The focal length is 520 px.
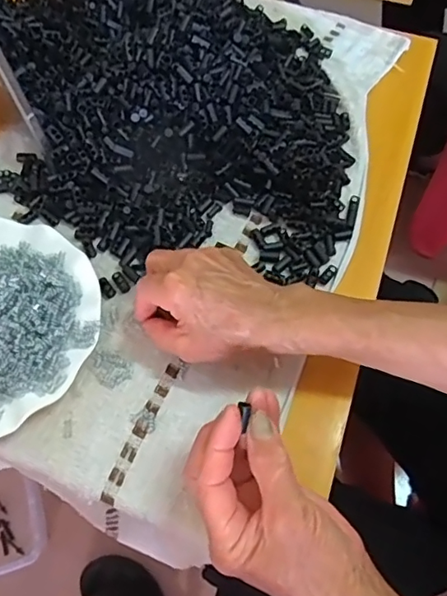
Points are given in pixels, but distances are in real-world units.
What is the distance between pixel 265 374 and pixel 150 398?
0.302 feet

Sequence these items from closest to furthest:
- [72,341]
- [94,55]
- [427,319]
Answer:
[427,319]
[72,341]
[94,55]

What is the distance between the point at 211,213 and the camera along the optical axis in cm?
48.1

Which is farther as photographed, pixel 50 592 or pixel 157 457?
pixel 50 592

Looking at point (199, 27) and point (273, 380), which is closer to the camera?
point (273, 380)

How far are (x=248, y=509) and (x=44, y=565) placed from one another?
23.32 inches

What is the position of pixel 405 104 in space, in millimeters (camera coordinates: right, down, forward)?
(215, -230, 615)

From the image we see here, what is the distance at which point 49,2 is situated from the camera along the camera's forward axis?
0.54 metres

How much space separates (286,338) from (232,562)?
140mm

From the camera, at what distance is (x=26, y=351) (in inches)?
15.33

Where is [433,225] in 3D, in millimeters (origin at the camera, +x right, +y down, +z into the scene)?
(406, -142, 1013)

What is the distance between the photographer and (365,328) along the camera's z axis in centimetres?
35.6

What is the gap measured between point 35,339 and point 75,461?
95mm

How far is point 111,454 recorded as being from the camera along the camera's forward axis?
1.264ft

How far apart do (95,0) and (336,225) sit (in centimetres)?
36.2

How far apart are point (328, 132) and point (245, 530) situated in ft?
1.26

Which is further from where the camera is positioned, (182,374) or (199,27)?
(199,27)

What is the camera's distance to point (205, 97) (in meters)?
0.49

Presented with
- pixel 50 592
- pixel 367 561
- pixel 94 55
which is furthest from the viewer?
pixel 50 592

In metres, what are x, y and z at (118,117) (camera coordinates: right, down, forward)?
(-0.100, -0.172, 0.485)

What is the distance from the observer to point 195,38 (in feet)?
1.63

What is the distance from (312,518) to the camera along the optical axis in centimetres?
29.9

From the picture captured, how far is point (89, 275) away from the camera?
1.411 feet
